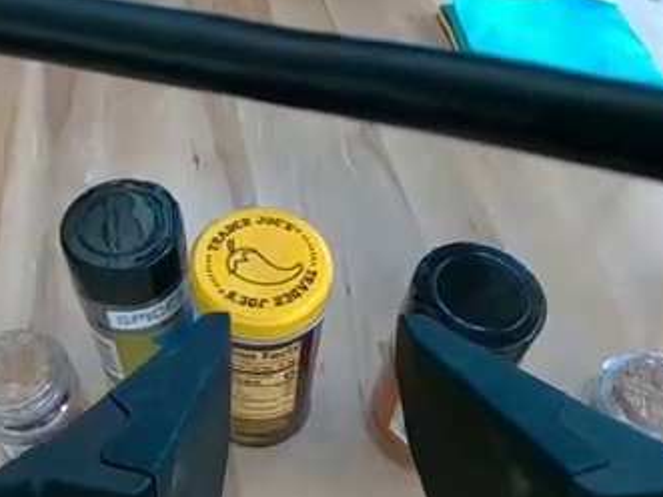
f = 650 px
> what is distance of the spot at pixel (89, 283) to the camera
I need it in cm.
22.1 cm
> What distance is the spot at pixel (285, 329) from the camera at (cm)?
20.8 cm
> Kindly provide the distance between the spot at pixel (391, 431) and the spot at pixel (285, 329). I need it in cm.
9.4 cm
> Guess how far the spot at pixel (515, 201) is from the lens. I need it in cm.
39.9 cm
